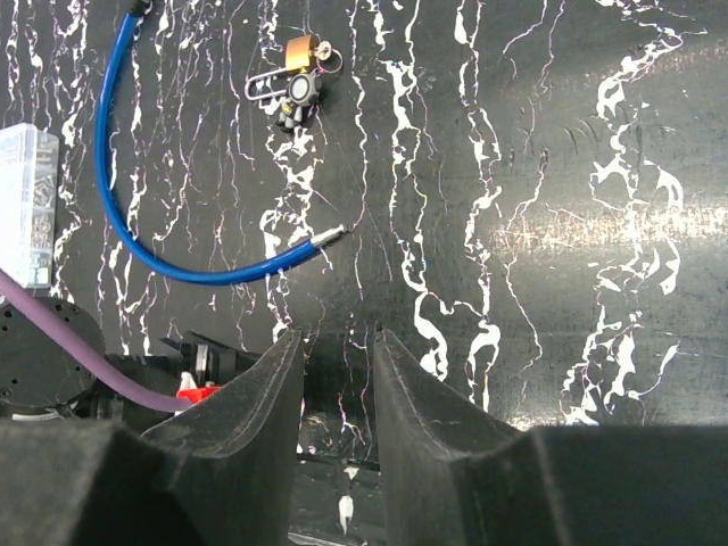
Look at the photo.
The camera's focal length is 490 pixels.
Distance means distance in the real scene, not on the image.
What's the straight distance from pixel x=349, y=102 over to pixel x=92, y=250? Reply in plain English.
approx 355 mm
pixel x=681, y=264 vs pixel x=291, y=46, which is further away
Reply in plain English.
Pixel x=291, y=46 is more distant.
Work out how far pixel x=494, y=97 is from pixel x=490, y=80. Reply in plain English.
Best guess: 14 mm.
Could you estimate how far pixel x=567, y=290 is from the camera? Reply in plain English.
Around 341 mm.
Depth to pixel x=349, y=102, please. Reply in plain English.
Somewhere near 429 mm.
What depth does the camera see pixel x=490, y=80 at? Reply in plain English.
Approximately 376 mm.
